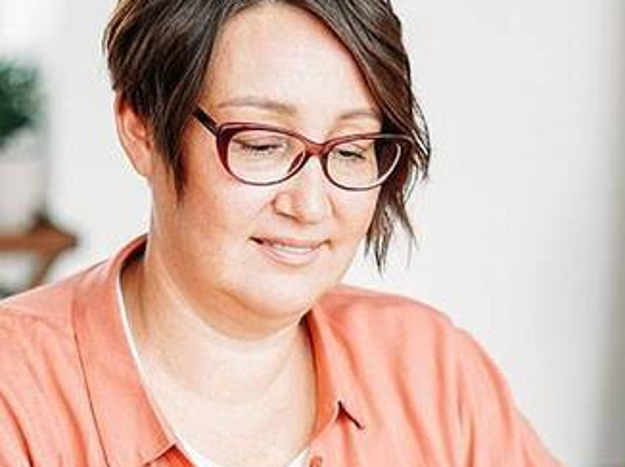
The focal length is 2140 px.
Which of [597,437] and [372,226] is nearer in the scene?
[372,226]

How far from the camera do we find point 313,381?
2087 millimetres

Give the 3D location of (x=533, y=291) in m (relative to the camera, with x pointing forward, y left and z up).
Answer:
(4.99, -0.51, -0.14)

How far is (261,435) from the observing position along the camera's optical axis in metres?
2.01

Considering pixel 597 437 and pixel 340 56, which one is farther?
pixel 597 437

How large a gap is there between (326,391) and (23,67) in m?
2.47

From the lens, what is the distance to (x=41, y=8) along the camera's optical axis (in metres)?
4.42

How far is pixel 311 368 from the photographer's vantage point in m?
2.10

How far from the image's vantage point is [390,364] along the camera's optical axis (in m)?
2.12

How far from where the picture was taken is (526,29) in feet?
15.8

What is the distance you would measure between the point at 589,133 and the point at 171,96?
3.16 meters

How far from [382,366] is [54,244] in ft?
7.13

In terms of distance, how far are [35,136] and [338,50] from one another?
265 cm

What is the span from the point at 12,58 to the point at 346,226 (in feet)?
8.53

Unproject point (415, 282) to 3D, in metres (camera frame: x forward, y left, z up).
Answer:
(4.83, -0.23, -0.11)

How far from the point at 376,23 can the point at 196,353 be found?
35 centimetres

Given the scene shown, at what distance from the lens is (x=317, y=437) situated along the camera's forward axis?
2.01 meters

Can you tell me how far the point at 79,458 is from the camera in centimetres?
190

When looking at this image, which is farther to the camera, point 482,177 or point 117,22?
point 482,177

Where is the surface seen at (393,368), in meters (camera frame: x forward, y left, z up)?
(2.11, -0.08, -0.13)

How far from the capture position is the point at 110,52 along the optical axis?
78.0 inches
